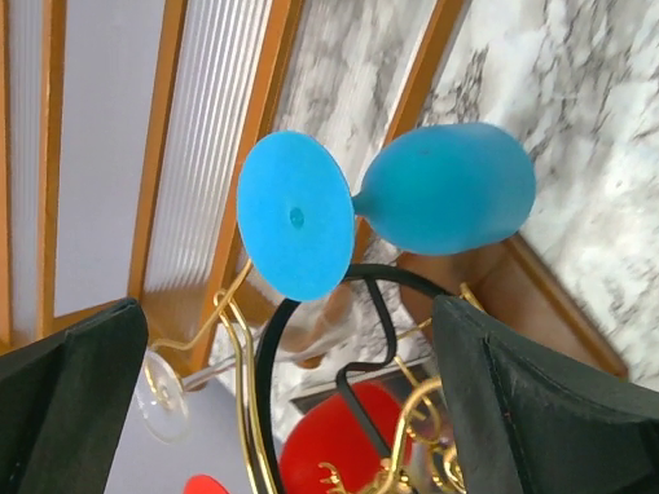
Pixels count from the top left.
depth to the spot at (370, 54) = 48 centimetres
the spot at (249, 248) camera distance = 25 centimetres
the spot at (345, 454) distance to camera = 37 centimetres
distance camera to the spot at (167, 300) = 53 centimetres
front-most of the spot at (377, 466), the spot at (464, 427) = the spot at (464, 427)
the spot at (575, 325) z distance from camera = 40 centimetres
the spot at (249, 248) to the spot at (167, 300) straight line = 32 centimetres
